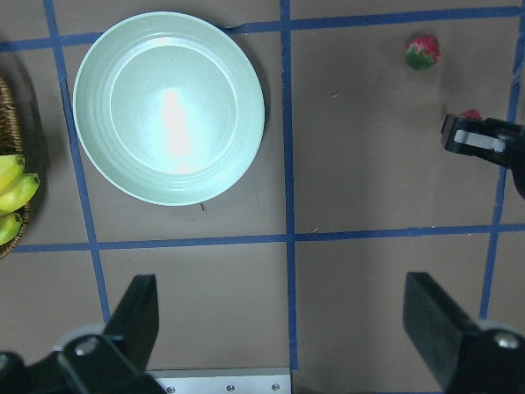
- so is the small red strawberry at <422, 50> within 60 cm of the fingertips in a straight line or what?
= yes
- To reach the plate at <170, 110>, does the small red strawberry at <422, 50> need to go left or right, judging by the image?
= left
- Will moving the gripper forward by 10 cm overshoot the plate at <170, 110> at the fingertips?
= no
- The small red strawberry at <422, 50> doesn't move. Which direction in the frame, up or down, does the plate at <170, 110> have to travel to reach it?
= up
